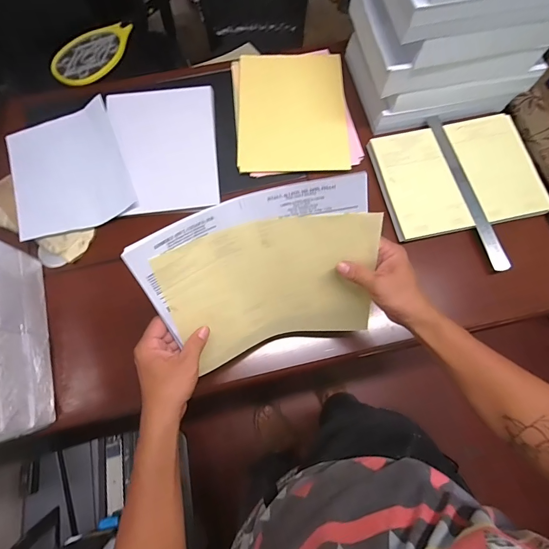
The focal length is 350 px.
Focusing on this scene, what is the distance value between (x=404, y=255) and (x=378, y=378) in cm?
99.0

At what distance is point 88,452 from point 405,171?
1.004 metres

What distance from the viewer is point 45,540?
0.772m

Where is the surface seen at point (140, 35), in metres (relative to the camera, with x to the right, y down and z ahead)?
(-0.457, -0.815, 1.167)

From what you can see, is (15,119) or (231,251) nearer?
(231,251)

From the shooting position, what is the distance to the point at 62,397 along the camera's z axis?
580 mm

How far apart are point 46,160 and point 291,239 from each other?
53.3cm

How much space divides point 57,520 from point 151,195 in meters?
0.787

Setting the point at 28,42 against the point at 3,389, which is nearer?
the point at 3,389

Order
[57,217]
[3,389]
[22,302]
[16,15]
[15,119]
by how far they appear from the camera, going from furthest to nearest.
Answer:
[16,15]
[15,119]
[57,217]
[22,302]
[3,389]

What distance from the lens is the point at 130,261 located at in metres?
0.361

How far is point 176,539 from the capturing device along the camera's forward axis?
0.345m

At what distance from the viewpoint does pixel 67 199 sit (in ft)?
2.058

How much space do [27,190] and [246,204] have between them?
0.490 metres

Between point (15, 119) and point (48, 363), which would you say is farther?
point (15, 119)

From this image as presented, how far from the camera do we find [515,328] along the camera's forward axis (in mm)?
1450

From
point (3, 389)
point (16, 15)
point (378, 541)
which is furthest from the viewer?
point (16, 15)

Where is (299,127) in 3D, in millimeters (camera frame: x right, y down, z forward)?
(51, -299, 701)

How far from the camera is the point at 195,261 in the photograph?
1.345ft

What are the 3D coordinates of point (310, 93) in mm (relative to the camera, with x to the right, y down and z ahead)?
(75, -378, 722)

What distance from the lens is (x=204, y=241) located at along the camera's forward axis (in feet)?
1.320

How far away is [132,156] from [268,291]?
40.5cm

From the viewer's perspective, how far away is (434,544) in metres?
0.253
